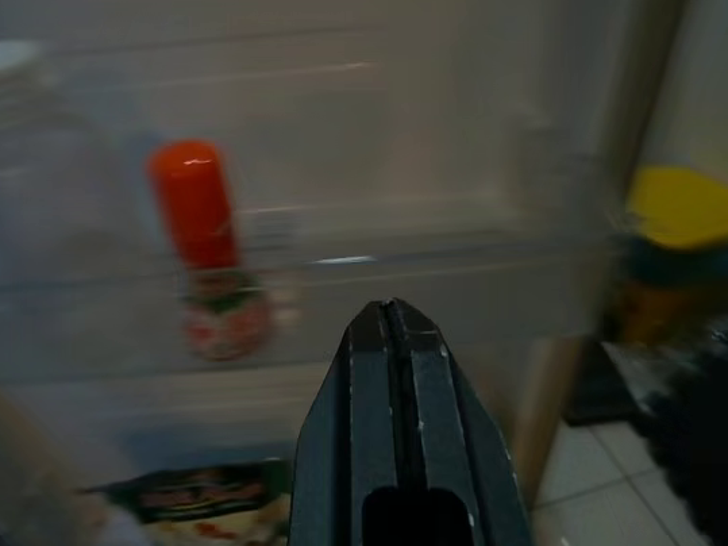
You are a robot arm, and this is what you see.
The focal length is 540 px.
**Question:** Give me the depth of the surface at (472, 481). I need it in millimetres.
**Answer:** Estimated at 69 millimetres.

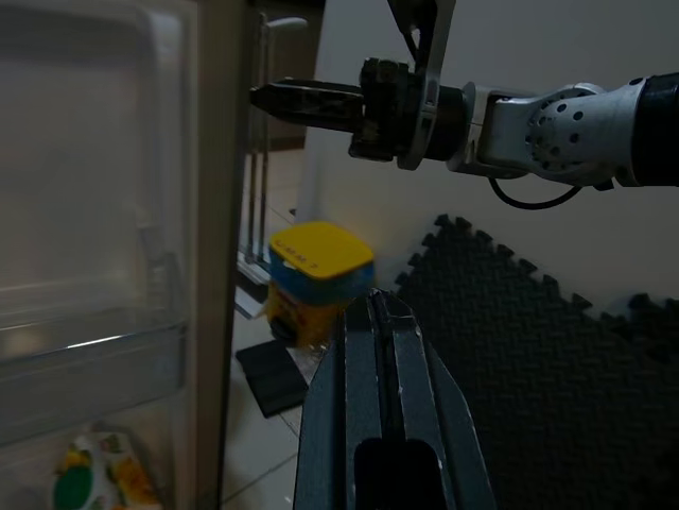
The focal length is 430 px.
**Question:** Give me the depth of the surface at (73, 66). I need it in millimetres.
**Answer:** Estimated at 239 millimetres.

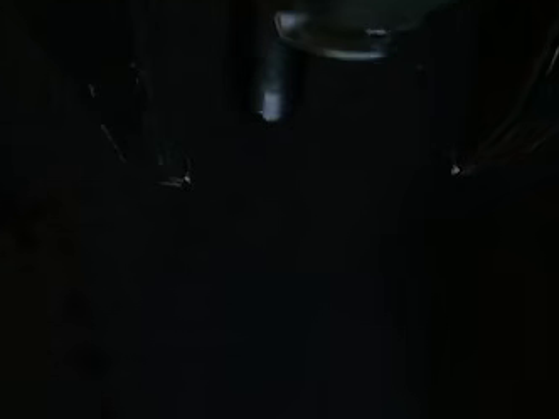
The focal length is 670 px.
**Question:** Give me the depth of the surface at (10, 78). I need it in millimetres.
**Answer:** Estimated at 589 millimetres.

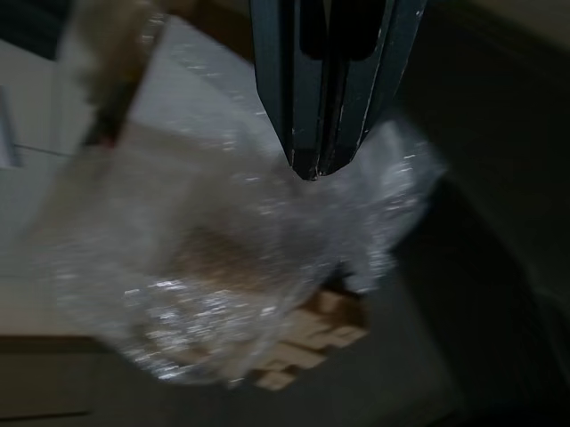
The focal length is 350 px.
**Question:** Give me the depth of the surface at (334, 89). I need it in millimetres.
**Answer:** Estimated at 74 millimetres.

